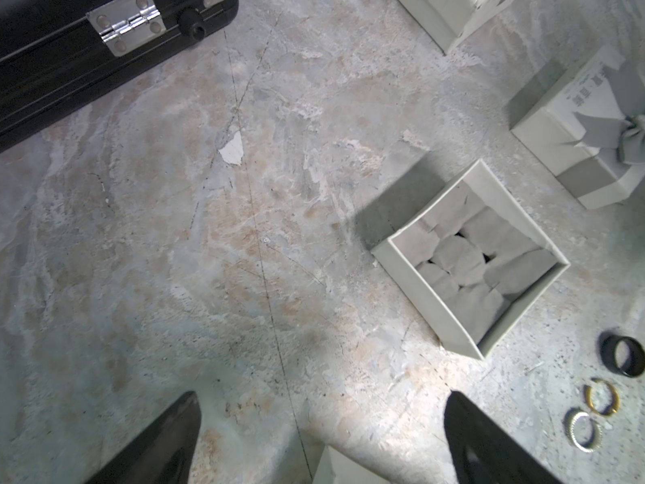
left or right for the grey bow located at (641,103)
Right

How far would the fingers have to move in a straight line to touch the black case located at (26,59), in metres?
0.201 m

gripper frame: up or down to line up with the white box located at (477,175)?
Up

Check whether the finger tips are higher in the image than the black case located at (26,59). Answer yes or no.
No

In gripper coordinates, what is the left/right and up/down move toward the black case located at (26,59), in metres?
Left: 0.144 m, then up: 0.104 m

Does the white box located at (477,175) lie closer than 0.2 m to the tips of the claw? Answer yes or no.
Yes

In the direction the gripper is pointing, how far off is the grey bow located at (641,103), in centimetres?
13.3 cm

